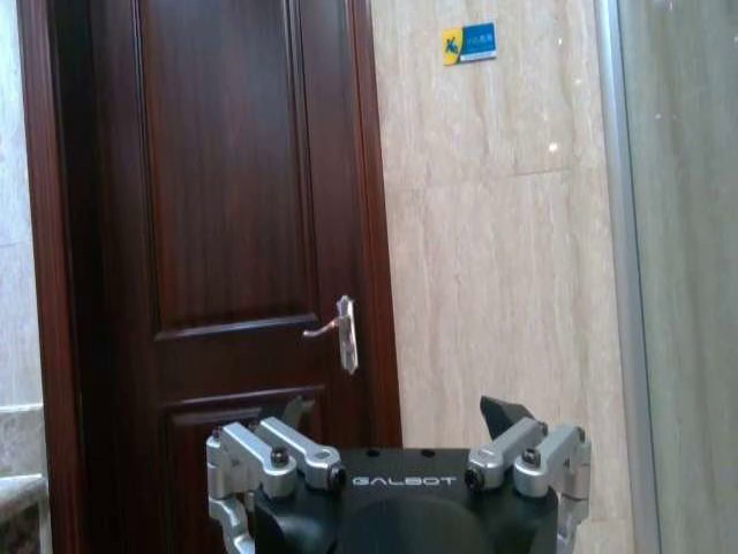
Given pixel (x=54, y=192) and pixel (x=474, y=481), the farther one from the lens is pixel (x=54, y=192).
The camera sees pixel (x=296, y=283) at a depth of 956mm.
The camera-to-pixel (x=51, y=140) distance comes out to 855mm.
